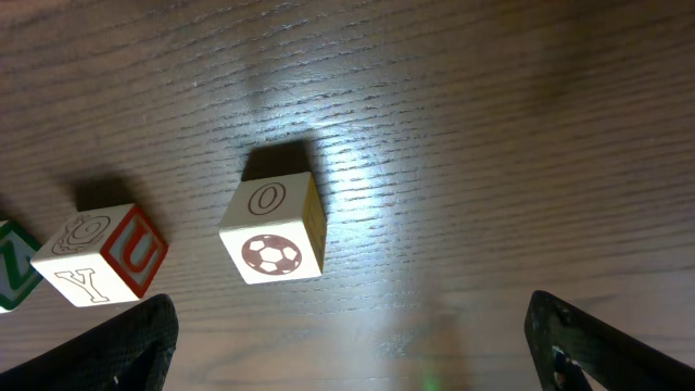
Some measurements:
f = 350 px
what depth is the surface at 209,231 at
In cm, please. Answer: Approximately 16 cm
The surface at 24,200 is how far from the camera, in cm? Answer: Approximately 15 cm
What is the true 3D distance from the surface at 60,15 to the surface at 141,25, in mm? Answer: Approximately 25 mm
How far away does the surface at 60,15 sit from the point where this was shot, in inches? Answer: Approximately 4 in
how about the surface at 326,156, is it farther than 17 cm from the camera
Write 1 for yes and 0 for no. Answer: 0
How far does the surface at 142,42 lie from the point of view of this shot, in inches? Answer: Approximately 4 in
